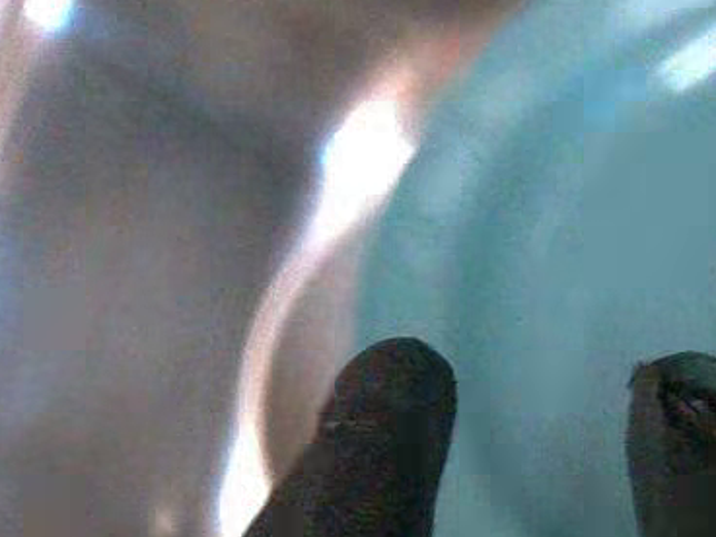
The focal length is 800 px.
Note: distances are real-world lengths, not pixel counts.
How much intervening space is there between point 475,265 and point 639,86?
0.069 m

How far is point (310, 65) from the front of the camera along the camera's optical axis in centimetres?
34.6

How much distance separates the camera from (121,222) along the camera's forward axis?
0.325 m

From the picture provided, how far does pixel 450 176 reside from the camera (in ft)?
0.761

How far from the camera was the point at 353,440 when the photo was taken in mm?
75

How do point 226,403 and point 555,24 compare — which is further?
point 226,403

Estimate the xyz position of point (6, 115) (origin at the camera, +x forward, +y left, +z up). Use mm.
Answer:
(307, 125, 54)

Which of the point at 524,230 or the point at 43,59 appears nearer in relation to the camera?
the point at 524,230

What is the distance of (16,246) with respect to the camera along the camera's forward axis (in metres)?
0.307

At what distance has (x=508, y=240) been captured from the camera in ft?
0.736

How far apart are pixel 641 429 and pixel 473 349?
0.124m

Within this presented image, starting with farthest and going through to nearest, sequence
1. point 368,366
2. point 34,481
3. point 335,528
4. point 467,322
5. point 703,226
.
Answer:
1. point 34,481
2. point 467,322
3. point 703,226
4. point 368,366
5. point 335,528

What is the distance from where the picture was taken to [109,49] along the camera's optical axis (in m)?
0.319

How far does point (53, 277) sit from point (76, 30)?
0.092m

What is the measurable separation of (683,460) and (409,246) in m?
0.155

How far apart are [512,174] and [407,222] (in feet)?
0.111

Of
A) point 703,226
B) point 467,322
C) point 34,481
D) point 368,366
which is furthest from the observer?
point 34,481

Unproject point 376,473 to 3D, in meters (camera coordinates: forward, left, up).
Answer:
(0.070, -0.002, -0.019)

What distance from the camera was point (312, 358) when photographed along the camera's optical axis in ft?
0.753

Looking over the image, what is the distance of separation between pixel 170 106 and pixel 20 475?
0.152 meters

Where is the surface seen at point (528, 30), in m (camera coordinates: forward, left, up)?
(0.229, -0.050, 0.069)

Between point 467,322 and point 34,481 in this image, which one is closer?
point 467,322

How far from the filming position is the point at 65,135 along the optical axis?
1.031 feet
